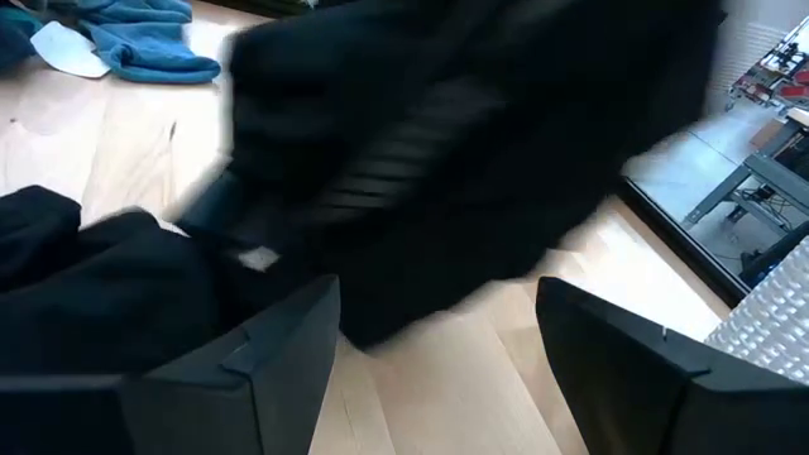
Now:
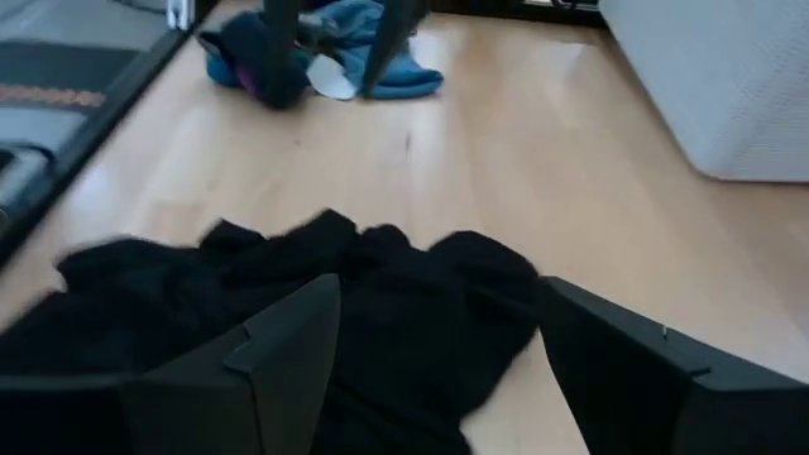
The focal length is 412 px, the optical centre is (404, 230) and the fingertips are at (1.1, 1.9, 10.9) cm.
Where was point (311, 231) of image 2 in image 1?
[11, 211]
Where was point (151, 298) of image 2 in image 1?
out of view
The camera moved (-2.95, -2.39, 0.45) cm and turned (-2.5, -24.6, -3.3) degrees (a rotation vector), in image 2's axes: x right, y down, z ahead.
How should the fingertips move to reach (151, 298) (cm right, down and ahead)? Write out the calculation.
In image 1: out of view, so can't triangulate
Estimated depth ≈ 17.7 cm
Right of the camera ≈ -11.0 cm
Down from the camera ≈ 3.0 cm
From the fingertips = (right, down, depth) - fingertips = (-11.0, 3.0, 17.7) - (1.1, 1.9, 10.9) = (-12.1, 1.1, 6.8) cm
If I closed now, would that point be between the fingertips? no
